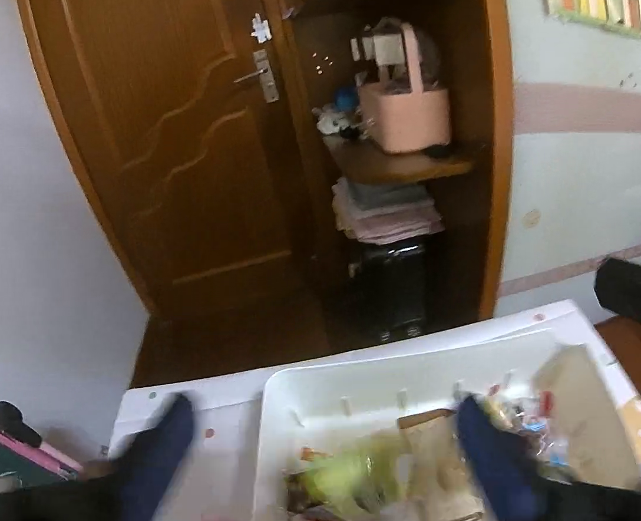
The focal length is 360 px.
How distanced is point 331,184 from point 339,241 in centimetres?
24.8

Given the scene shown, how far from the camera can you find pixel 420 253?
1.068 m

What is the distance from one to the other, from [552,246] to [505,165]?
333mm

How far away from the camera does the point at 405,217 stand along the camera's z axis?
3.453 feet

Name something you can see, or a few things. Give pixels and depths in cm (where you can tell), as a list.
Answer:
- green pack (353, 479)
- metal handle (267, 82): 110.9 cm
- door (159, 137): 116.2 cm

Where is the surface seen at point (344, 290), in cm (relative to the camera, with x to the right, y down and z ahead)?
(9.9, 12.5, 149.5)

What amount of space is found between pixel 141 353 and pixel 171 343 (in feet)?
0.469

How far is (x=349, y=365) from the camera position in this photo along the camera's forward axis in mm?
317

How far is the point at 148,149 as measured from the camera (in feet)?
3.872

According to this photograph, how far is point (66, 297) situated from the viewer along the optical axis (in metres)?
0.981

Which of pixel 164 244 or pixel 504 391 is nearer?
pixel 504 391

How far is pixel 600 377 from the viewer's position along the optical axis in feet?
0.788

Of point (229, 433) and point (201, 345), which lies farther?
point (201, 345)

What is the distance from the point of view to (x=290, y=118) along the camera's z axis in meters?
1.196

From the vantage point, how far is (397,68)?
0.735 meters

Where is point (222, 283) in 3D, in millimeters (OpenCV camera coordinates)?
(-425, 94, 1530)

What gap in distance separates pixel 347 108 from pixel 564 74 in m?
0.686

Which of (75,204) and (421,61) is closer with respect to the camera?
(421,61)
